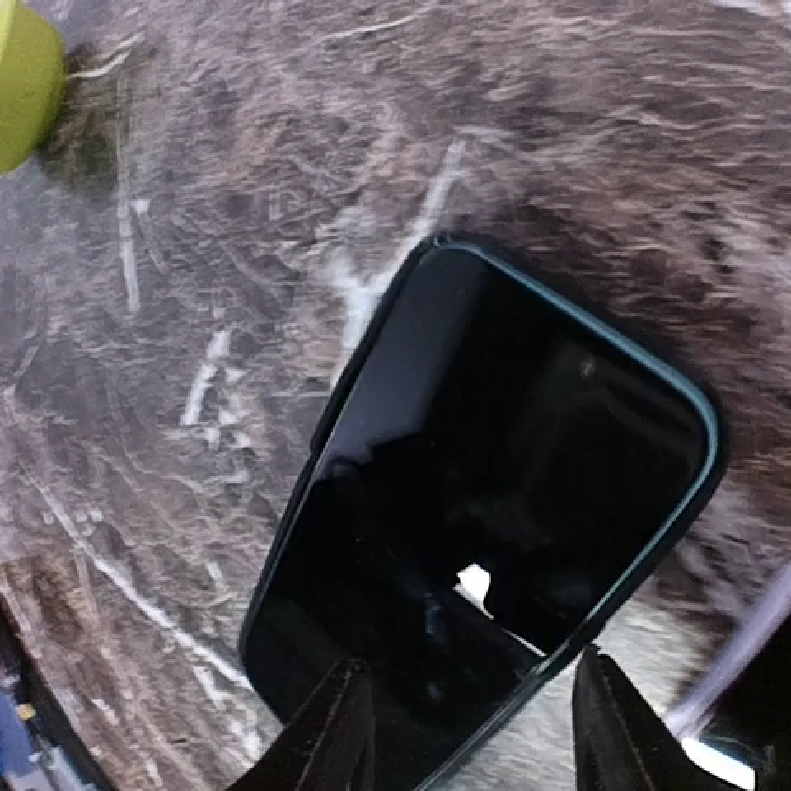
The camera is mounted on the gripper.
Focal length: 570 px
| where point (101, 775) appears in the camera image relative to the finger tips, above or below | below |
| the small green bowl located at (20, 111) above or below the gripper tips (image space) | above |
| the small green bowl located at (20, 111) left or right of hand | left |
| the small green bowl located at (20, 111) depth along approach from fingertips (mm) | 185 |
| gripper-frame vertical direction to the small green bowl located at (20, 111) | up |
